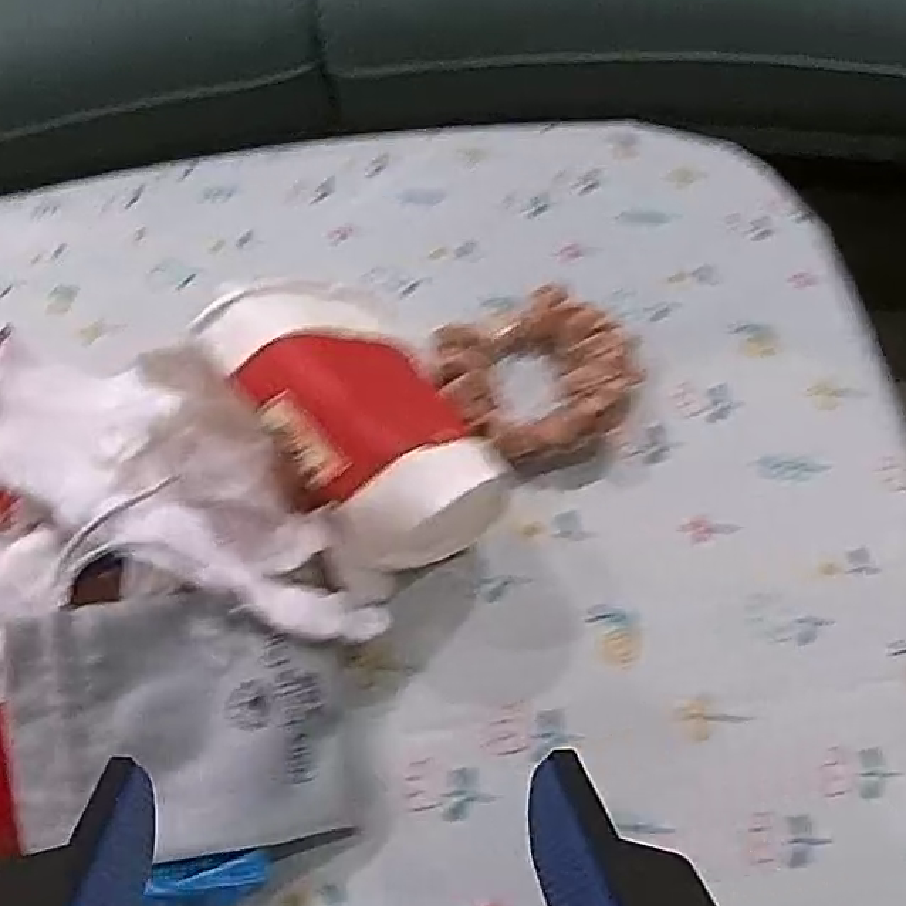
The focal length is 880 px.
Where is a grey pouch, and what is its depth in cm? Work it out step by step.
Pixel: (212, 699)
Opposite edges: (7, 747), (341, 705)
Apparent size = sqrt((341 - 7)^2 + (747 - 705)^2) = 337 px
Physical size: about 9.1 cm
Distance = focal length * physical size / apparent size = 880 * 9.1 / 337 = 23.8 cm
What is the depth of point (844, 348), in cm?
28.9
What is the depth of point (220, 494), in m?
0.266
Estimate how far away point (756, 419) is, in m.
0.280
